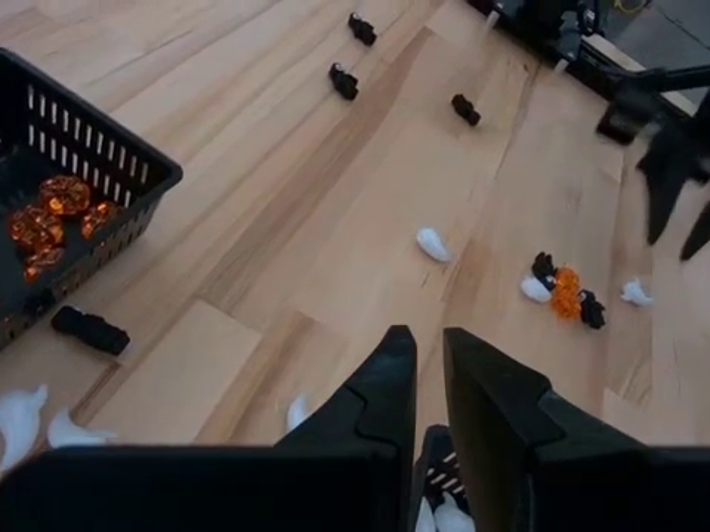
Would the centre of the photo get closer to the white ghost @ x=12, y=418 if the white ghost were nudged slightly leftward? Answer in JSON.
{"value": "no"}

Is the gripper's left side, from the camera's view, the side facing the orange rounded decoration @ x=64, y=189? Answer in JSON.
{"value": "yes"}

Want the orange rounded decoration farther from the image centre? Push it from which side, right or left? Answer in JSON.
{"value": "right"}

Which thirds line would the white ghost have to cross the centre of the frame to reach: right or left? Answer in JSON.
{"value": "right"}

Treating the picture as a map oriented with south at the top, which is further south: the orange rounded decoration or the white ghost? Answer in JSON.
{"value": "the orange rounded decoration"}

